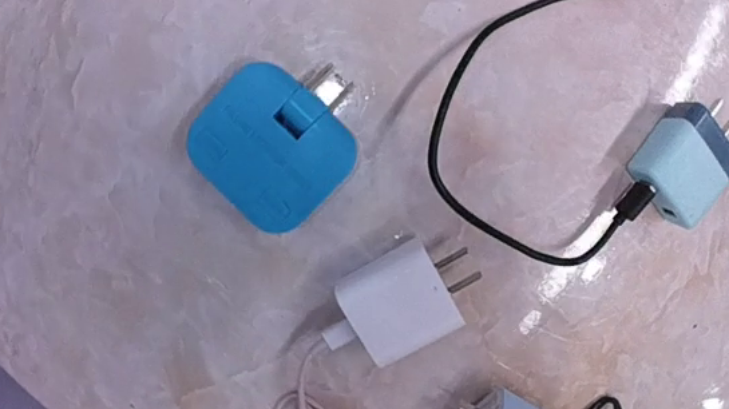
In the camera view, does sliding the blue plug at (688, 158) toward the blue adapter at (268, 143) mean moving it left or right?
left
On a mirror-reversed display of this view, which side of the blue adapter would the blue plug show up on, left or right?
left
